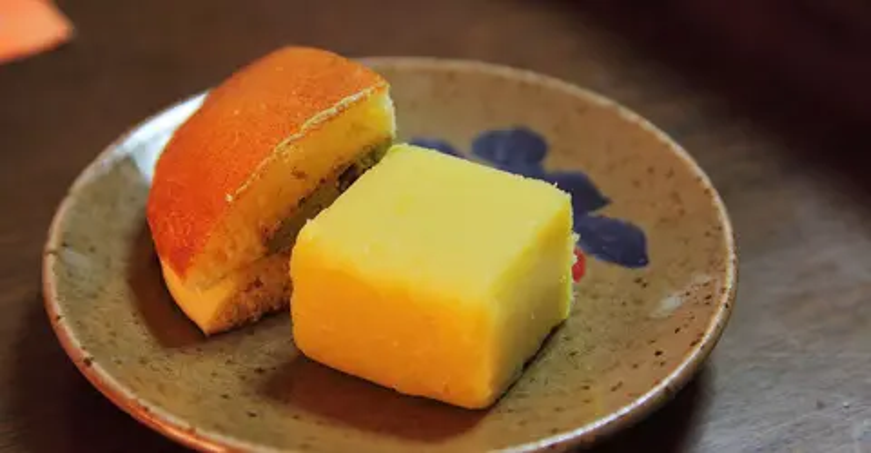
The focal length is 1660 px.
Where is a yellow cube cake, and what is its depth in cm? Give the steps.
Location: (432, 276)
Edge pixels: (291, 305), (570, 250)
Size in pixels = √((570 − 291)² + (305 − 250)²) = 284 px
Actual size ≈ 5.6 cm
Distance from the camera = focal length × actual size ÷ size in pixels = 1660 × 5.6 ÷ 284 = 32.7 cm
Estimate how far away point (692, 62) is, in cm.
47.4
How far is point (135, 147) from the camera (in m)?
0.393
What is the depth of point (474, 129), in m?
0.419
